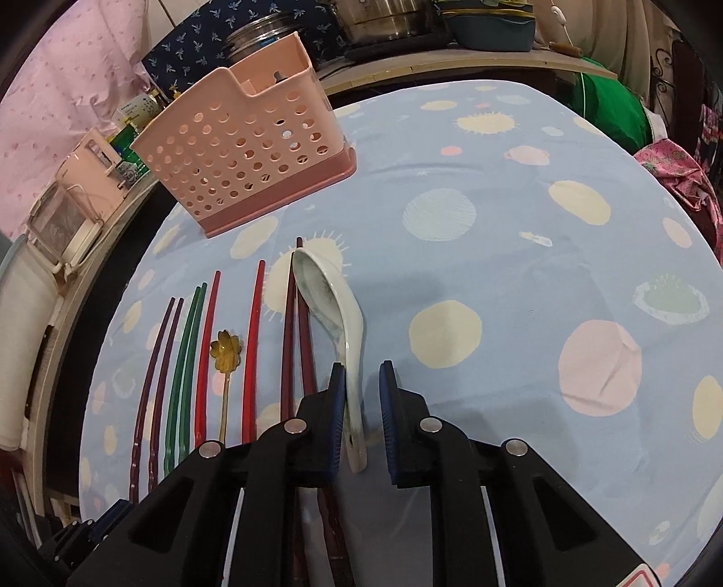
depth at the surface at [206, 431] ... 143 millimetres
the surface at [321, 498] distance from viewpoint ... 103 millimetres
viewer distance to the surface at [549, 430] ... 87 millimetres
the surface at [180, 209] z distance from camera ... 400 millimetres
depth at the surface at [149, 366] ... 196 millimetres
